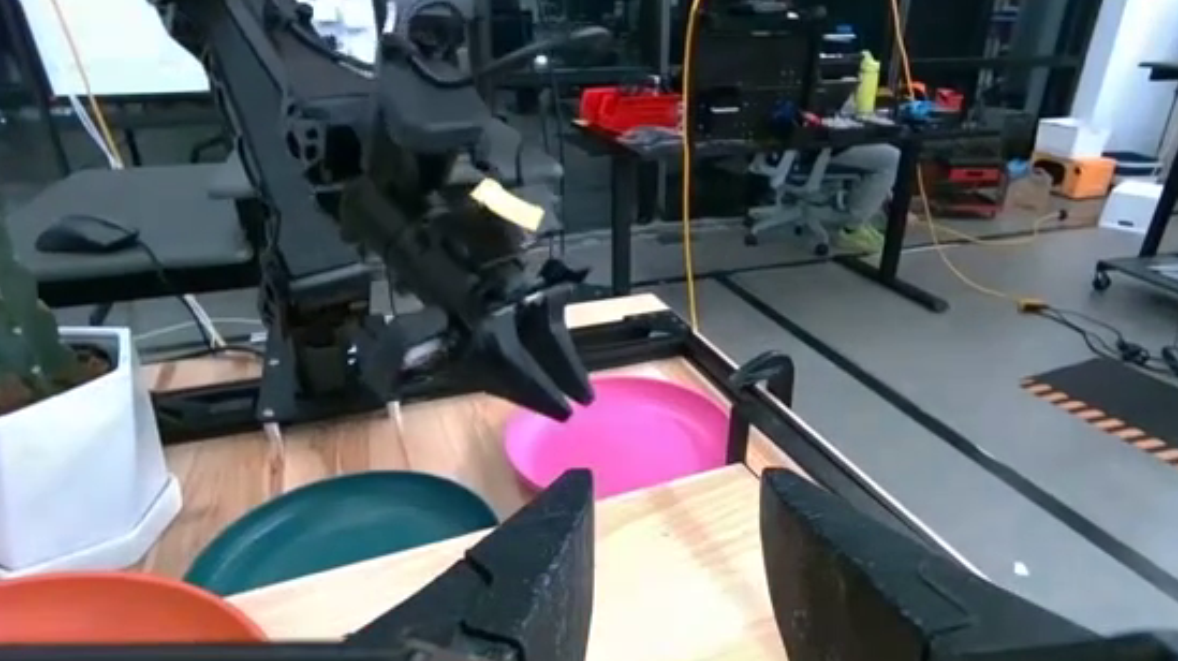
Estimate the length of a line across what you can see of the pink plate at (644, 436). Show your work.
True size ≈ 19.5 cm
Edges: (507, 437), (726, 437)
Size in the image = 726 - 507 = 219 px
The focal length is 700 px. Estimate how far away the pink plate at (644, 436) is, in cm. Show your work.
Distance = focal length · true size / size in the image = 700 · 19.5 / 219 = 62.3 cm
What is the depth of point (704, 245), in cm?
378.5
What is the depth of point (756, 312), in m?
3.189
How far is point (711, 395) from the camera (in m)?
0.703
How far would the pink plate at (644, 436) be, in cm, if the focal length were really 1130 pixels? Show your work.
Distance = focal length · true size / size in the image = 1130 · 19.5 / 219 = 100.6 cm
